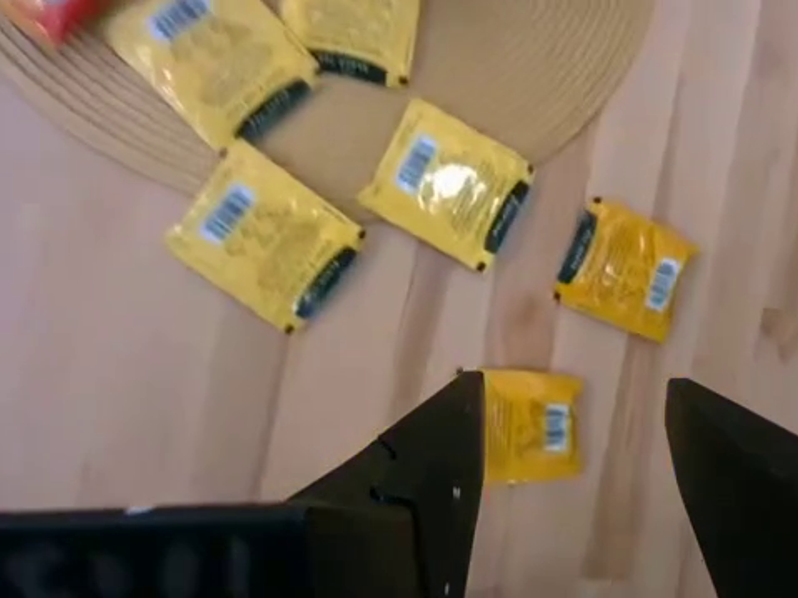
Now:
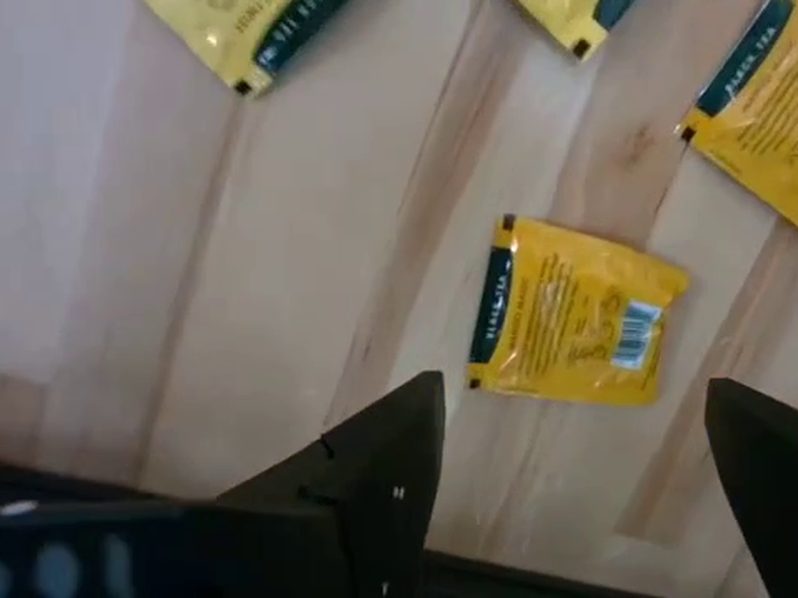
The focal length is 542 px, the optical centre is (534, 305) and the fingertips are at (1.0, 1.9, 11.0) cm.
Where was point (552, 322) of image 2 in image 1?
[500, 431]
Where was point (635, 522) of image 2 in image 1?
[595, 566]
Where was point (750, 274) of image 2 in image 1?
[622, 371]
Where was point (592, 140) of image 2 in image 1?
[500, 313]
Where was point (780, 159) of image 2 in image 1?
[616, 299]
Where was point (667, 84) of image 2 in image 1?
[535, 272]
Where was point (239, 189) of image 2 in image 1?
[290, 388]
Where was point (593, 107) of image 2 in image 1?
[496, 294]
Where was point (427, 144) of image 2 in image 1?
[401, 338]
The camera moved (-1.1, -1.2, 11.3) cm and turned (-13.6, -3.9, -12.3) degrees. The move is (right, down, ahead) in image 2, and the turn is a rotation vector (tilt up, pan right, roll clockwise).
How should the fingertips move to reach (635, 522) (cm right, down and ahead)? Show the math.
Same point in image 1: (595, 566)
Lens distortion: small
Without the rotation = (595, 566) rotated by (13.6, 3.9, 12.3) degrees = (586, 433)
Disparity in y = 433 - 522 = -89 px
Pixels from centre = 433 - 305 = 128 px
Depth = (focal length · move down - pixels from centre · move ahead) / disparity = (542 · (-1.2) - 128 · 11.3) / (-89) = (-650.4 - 1446.4) / (-89) = -2096.8 / (-89) = 23.6 cm
Right of the camera = (x - centre x) · depth / focal length = (635 - 534) · 23.6 / 542 = 4.4 cm
Down from the camera = (y - centre y) · depth / focal length = (522 - 305) · 23.6 / 542 = 9.4 cm
Offset = (right, down, depth) - fingertips = (4.4, 9.4, 23.6) - (1.0, 1.9, 11.0) = (3.4, 7.5, 12.6) cm
Would the fingertips close on that exact spot? no
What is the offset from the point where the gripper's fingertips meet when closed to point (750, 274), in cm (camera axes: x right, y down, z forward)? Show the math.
Same point in image 1: (622, 371)
Lens distortion: small
Without the rotation = (622, 371) rotated by (13.6, 3.9, 12.3) degrees = (657, 264)
Disparity in x = 657 - 750 = -93 px
Pixels from centre = 657 - 534 = 123 px
Depth = (focal length · move right - pixels from centre · move ahead) / disparity = (542 · (-1.1) - 123 · 11.3) / (-93) = (-596.2 - 1389.9) / (-93) = -1986.1 / (-93) = 21.4 cm
Right of the camera = (x - centre x) · depth / focal length = (750 - 534) · 21.4 / 542 = 8.5 cm
Down from the camera = (y - centre y) · depth / focal length = (274 - 305) · 21.4 / 542 = -1.2 cm
Offset = (right, down, depth) - fingertips = (8.5, -1.2, 21.4) - (1.0, 1.9, 11.0) = (7.5, -3.1, 10.4) cm
Would the fingertips close on that exact spot? no
